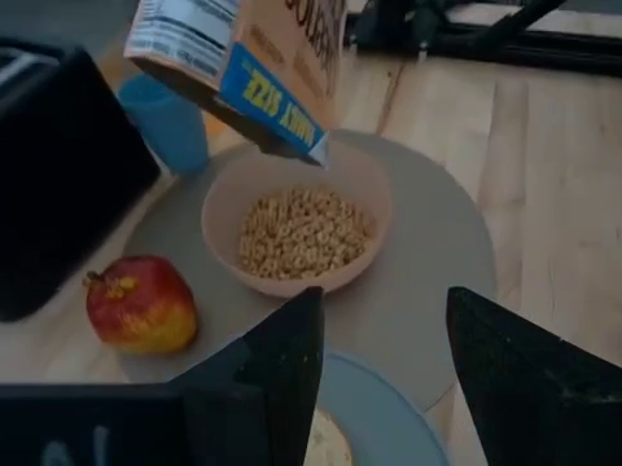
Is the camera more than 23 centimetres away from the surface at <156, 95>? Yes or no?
Yes.
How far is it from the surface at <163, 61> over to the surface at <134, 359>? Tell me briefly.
Somewhere around 27.8 centimetres.
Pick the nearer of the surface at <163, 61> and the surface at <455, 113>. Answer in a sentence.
The surface at <163, 61> is in front.
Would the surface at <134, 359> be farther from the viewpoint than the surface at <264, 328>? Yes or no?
Yes.
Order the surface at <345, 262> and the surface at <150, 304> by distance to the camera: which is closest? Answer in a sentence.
The surface at <150, 304> is nearer the lens.
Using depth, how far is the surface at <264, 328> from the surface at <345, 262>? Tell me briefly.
About 31.6 centimetres, straight-line.
